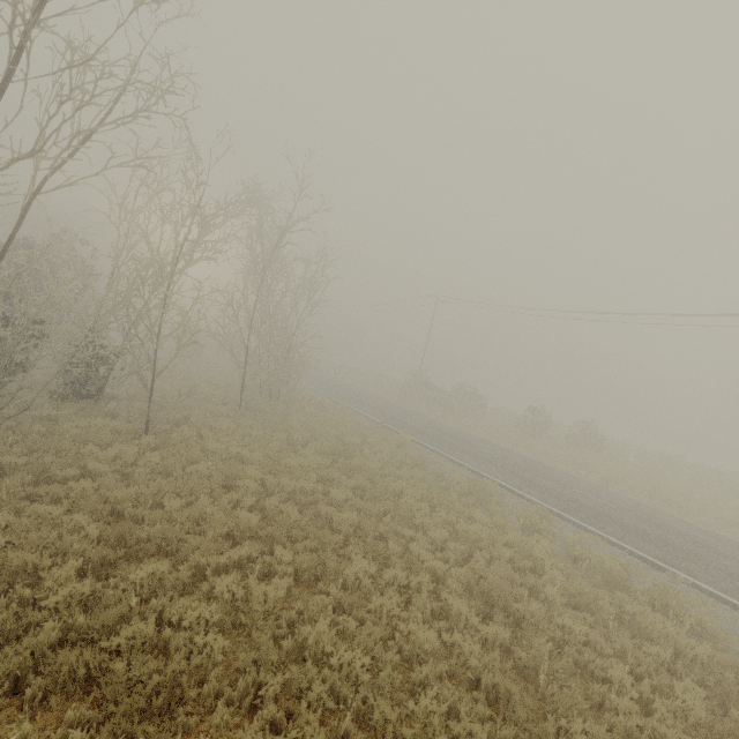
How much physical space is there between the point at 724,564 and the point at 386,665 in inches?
503

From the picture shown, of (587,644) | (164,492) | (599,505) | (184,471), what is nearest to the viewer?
(587,644)

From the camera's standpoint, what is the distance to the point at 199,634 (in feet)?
18.2

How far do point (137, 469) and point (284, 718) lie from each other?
25.8 feet

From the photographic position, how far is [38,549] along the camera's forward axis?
6.44 meters

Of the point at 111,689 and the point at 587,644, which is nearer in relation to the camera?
the point at 111,689

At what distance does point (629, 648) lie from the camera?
6.87 m

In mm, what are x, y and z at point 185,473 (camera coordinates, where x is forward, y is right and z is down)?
(10602, -5284, 2998)

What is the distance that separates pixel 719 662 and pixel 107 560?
37.7 feet

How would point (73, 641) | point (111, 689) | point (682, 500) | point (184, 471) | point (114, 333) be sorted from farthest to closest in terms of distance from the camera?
1. point (114, 333)
2. point (682, 500)
3. point (184, 471)
4. point (73, 641)
5. point (111, 689)

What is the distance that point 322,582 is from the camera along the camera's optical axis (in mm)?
7305

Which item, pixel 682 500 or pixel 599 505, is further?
pixel 682 500

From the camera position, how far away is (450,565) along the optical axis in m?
9.01

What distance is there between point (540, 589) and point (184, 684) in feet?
24.9

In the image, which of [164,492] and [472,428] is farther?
[472,428]

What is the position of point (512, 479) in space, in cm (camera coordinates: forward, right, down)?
(1673, 646, 499)

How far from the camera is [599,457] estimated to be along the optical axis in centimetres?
2817

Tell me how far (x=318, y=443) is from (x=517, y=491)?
859 centimetres

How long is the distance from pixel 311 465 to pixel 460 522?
16.8 feet

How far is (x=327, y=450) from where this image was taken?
1495 cm

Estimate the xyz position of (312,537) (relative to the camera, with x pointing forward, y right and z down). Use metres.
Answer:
(8.40, -1.30, 3.82)

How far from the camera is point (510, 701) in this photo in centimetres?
534
